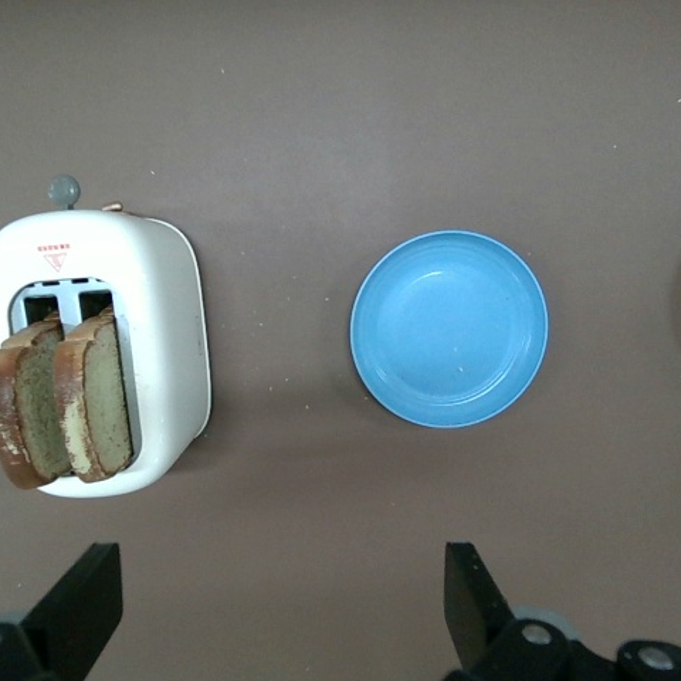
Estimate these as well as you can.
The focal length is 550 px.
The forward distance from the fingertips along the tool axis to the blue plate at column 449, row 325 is 40 cm.
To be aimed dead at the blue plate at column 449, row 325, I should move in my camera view up.
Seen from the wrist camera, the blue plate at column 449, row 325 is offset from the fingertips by 14 cm right.
